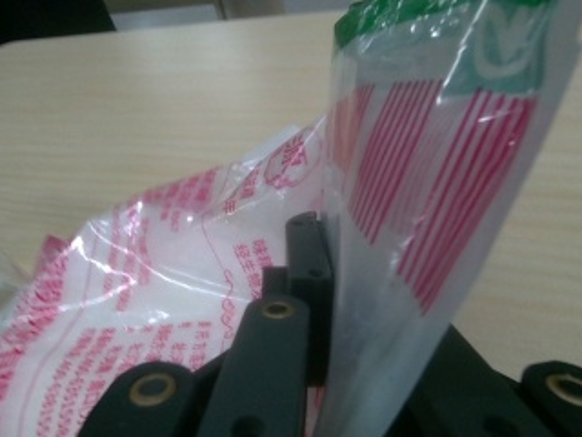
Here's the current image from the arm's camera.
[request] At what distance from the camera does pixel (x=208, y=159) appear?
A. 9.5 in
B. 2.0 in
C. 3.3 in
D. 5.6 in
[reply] A
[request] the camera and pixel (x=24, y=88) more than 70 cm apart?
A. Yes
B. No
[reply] B
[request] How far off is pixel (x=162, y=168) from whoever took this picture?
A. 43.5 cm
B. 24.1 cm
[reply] B
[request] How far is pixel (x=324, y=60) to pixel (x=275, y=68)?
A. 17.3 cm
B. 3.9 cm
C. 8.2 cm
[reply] B
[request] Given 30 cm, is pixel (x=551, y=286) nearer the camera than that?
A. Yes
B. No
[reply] A
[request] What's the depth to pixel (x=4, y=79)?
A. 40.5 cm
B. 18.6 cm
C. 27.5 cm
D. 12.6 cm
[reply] A
